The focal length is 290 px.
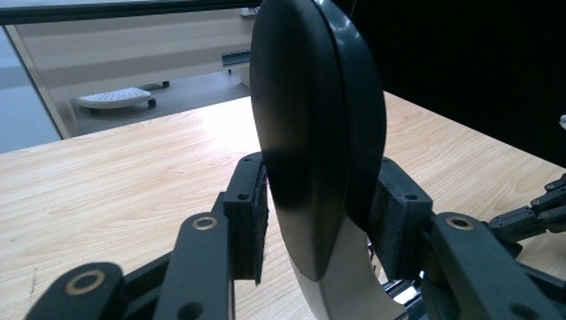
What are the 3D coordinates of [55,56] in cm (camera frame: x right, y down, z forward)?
(-90.3, -40.8, 113.7)

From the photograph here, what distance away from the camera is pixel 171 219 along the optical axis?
1.105ft

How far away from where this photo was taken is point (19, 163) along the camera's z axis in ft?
1.369

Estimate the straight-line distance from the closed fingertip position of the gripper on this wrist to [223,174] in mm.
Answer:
308

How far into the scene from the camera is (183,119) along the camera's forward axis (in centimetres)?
53.0

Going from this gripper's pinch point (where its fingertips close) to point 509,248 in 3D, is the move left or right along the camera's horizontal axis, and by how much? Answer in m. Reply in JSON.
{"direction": "right", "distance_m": 0.219}

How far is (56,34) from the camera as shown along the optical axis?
110.5 cm

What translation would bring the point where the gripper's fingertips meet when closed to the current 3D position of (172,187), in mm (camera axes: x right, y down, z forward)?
(-156, 29, 268)

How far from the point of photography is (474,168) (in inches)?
16.90

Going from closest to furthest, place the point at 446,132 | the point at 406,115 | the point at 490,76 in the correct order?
the point at 446,132 < the point at 406,115 < the point at 490,76

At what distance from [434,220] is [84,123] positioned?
199.5 cm

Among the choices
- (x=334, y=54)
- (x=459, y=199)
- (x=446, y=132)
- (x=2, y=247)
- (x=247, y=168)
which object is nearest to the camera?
(x=334, y=54)

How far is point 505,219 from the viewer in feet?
0.957

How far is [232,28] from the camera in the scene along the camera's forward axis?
149.9 centimetres

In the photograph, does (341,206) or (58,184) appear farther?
(58,184)

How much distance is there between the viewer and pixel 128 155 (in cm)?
43.8

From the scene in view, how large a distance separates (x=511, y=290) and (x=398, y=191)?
0.032 metres

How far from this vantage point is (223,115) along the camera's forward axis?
547mm

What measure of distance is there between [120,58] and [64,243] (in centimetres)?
122.8

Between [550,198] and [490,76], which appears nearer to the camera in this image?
[550,198]

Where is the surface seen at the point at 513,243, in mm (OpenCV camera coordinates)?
(236, 86, 296)

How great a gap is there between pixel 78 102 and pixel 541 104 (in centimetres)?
219.2

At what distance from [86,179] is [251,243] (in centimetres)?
40.8

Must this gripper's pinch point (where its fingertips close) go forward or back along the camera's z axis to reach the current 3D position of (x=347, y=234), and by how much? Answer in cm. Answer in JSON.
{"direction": "back", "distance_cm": 3.0}

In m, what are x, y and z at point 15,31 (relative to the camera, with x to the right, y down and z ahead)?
(-0.955, -0.457, 1.028)

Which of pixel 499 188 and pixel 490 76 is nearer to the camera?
pixel 499 188

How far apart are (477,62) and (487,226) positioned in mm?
911
